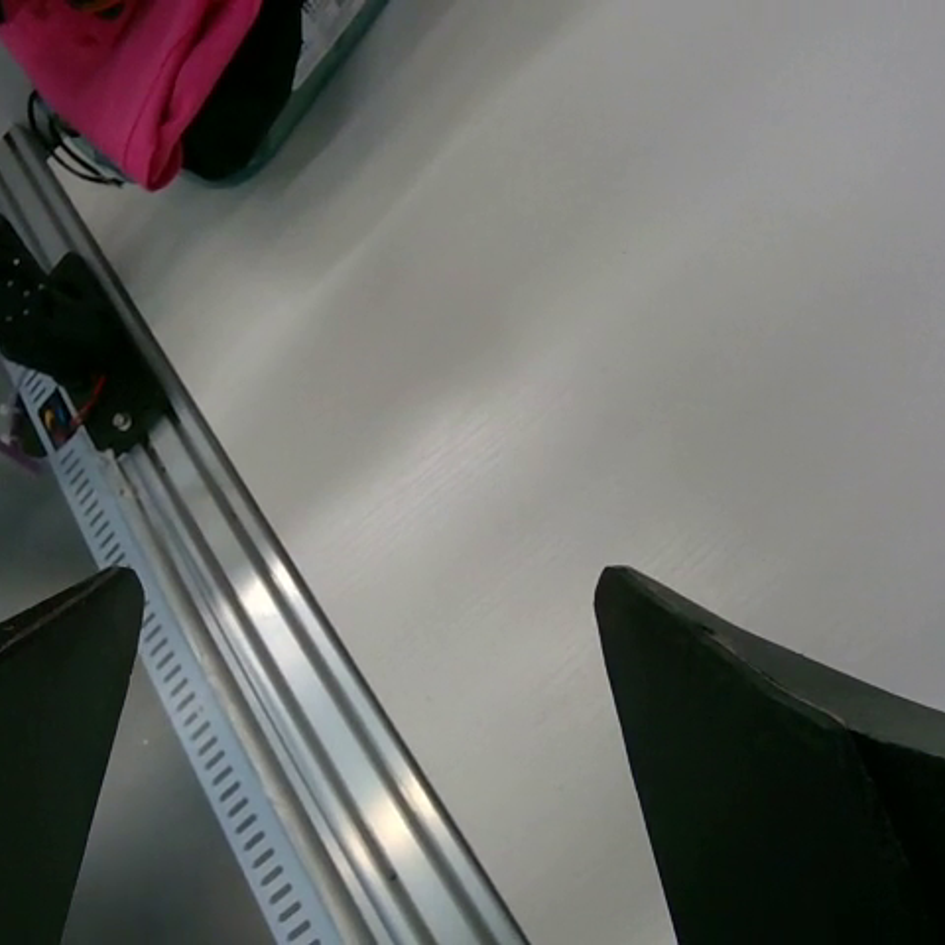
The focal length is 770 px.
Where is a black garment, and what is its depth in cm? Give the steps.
Pixel: (221, 138)
Opposite edges: (222, 73), (282, 108)
Apparent size = √((282 - 222)² + (108 - 73)²) = 69 px
Real size ≈ 3.9 cm
Distance = focal length × real size / apparent size = 770 × 3.9 / 69 = 43.5 cm
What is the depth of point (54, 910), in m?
0.111
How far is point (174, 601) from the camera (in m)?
0.524
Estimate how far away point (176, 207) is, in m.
0.615
